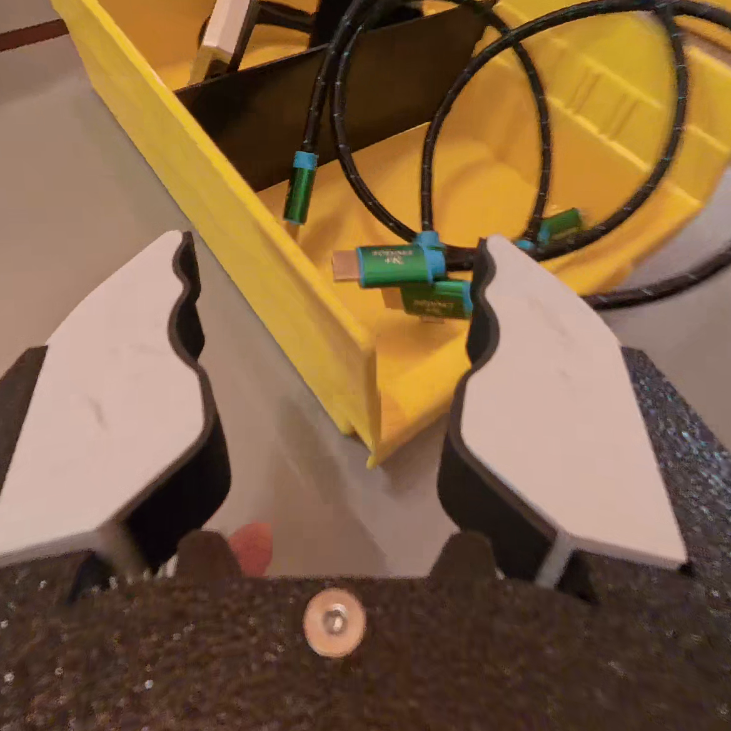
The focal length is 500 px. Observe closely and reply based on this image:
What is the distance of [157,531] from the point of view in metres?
0.069

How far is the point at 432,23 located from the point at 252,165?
119mm

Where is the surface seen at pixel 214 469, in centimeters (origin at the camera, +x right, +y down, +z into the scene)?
(-2.2, 1.4, 7.5)

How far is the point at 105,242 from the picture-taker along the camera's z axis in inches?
9.36

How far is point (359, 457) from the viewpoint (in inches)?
8.48

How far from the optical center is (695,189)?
9.18 inches

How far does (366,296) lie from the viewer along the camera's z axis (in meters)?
0.246

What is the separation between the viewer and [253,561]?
0.194 m

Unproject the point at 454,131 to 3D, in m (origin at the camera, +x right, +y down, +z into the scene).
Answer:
(0.058, -0.154, 0.309)

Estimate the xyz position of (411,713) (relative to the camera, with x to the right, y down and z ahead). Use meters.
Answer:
(0.004, 0.029, 0.050)

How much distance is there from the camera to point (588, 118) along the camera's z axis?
0.251m

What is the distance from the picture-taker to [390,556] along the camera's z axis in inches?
7.98

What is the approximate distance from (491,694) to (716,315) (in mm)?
293

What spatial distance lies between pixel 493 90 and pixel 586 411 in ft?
0.875

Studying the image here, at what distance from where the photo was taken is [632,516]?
0.225ft
